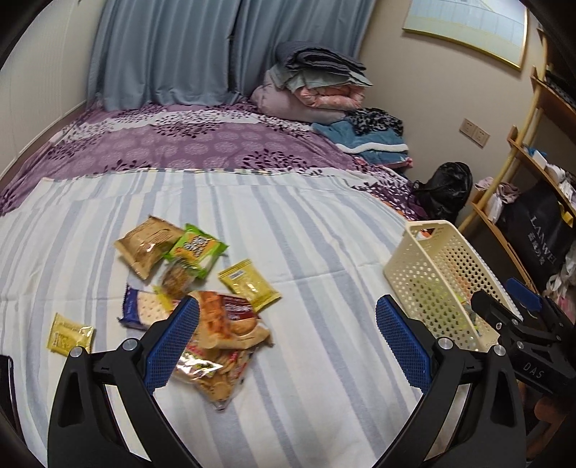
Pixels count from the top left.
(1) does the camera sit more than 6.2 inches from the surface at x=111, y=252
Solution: Yes.
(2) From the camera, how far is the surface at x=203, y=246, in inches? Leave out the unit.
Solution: 11.7
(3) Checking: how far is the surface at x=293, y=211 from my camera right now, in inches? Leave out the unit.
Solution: 18.2
